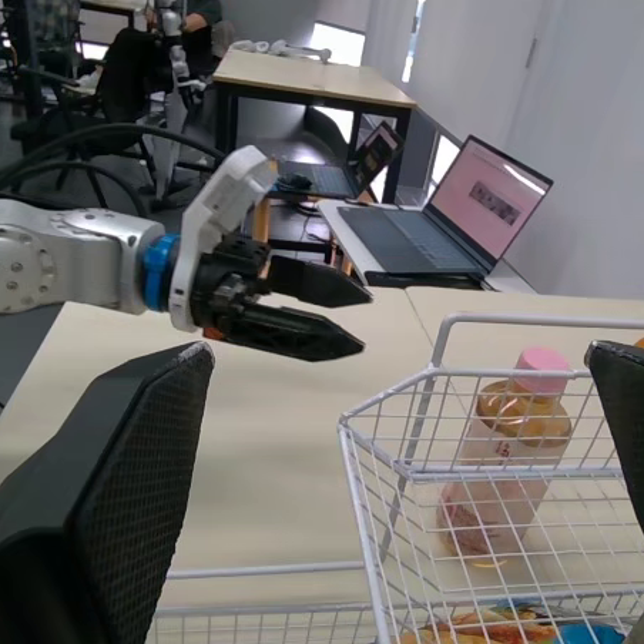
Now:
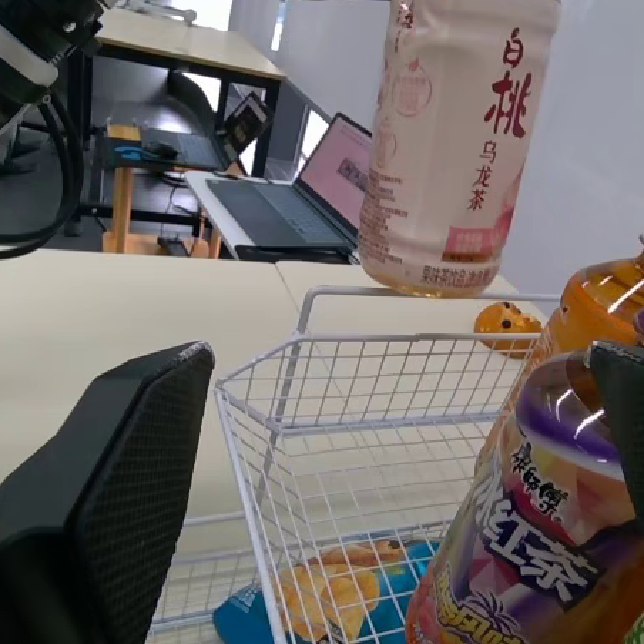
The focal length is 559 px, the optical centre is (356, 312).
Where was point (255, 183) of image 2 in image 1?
[385, 209]
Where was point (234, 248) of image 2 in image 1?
[364, 274]
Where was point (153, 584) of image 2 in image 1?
on the gripper
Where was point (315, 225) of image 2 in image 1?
[446, 251]
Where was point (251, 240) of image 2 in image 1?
[380, 265]
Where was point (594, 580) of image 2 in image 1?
out of view
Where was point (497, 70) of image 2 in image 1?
moved
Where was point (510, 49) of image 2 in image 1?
moved
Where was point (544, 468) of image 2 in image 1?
out of view
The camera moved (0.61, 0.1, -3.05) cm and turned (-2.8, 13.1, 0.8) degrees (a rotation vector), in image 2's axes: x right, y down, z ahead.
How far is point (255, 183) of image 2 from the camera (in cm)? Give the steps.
In image 1: (385, 209)
Lens distortion: small
With the camera's turn undone = (385, 209) rotated by (2.8, -13.1, -0.8) degrees = (254, 179)
Disparity in y = 179 - 183 = -4 px, too small to triangulate
Depth ~ 134.7 cm
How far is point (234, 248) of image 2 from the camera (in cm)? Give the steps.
In image 1: (364, 274)
Lens distortion: small
With the camera's turn undone = (364, 274) rotated by (2.8, -13.1, -0.8) degrees = (233, 246)
Disparity in y = 246 - 248 = -2 px, too small to triangulate
Depth ~ 105.1 cm
